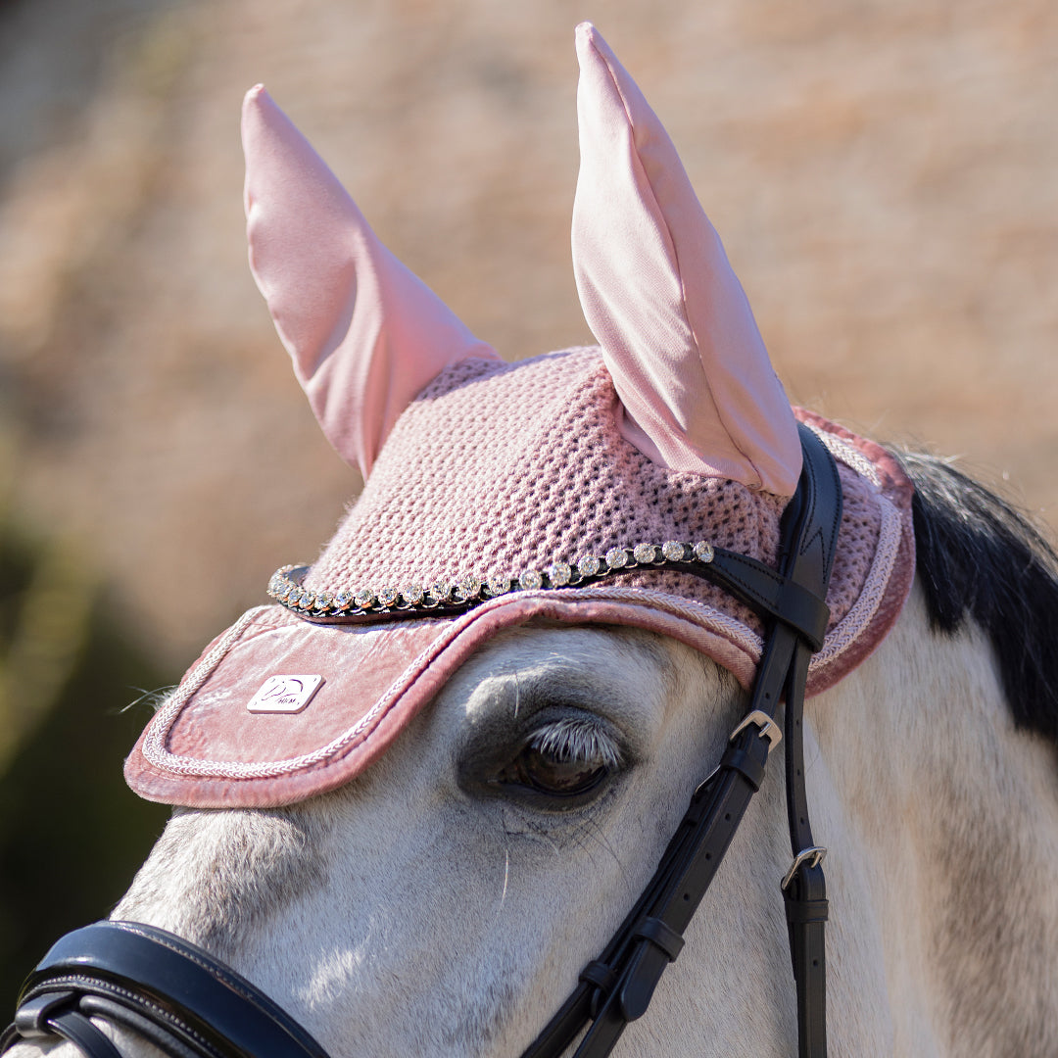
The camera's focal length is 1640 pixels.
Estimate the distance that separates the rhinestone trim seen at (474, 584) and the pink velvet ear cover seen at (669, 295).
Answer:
About 0.124 meters.
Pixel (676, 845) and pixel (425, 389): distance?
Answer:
About 0.245 meters.
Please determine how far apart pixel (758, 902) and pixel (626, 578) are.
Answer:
About 0.128 meters.
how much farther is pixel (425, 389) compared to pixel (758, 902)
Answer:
About 0.126 meters.
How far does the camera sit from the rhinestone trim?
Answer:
About 0.589 meters.
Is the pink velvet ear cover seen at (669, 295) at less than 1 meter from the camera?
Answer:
Yes.
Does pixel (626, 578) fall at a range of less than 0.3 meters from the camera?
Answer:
No.
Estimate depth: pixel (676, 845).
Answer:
About 0.581 meters.
